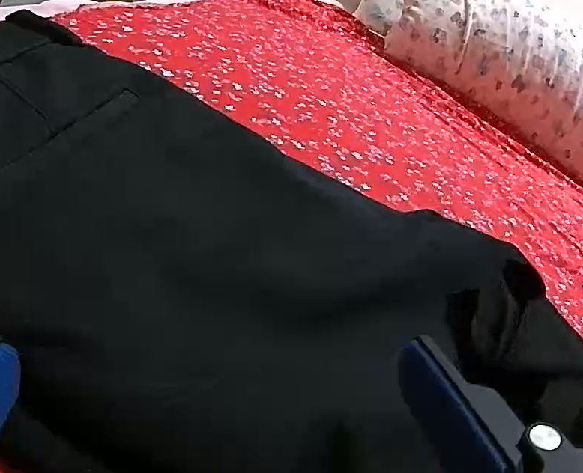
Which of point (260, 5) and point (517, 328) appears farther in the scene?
point (260, 5)

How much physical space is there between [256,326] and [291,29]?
737mm

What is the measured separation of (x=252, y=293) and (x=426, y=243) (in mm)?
121

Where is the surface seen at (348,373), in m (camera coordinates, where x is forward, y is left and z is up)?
(0.155, -0.021, -0.048)

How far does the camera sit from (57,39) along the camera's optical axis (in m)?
0.217

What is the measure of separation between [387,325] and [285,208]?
0.072m

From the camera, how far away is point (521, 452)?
0.241 ft

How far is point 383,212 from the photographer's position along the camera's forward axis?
269mm

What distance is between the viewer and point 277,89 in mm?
458

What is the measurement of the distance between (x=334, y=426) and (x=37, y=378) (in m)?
0.087

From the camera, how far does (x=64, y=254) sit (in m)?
0.134

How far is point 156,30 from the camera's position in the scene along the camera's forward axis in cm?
44.0

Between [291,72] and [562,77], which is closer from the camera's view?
[291,72]

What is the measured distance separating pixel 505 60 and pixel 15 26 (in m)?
1.011

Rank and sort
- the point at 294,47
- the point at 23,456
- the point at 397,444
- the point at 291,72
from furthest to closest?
the point at 294,47 > the point at 291,72 > the point at 397,444 > the point at 23,456

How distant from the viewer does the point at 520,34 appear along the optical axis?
918mm

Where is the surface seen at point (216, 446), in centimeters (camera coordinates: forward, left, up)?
(11.0, 1.8, -5.5)

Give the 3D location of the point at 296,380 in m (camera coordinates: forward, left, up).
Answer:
(0.143, -0.003, -0.046)

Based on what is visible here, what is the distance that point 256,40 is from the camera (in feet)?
1.989

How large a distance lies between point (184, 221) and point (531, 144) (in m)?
1.061

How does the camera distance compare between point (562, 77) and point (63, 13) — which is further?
point (562, 77)

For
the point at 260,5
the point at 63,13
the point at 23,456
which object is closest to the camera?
the point at 23,456

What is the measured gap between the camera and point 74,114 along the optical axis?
0.596ft
